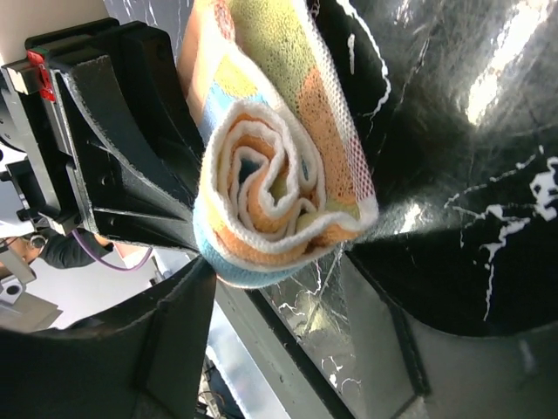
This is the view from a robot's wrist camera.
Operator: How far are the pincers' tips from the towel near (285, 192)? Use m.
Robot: 0.053
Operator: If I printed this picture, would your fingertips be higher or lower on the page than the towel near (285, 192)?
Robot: lower
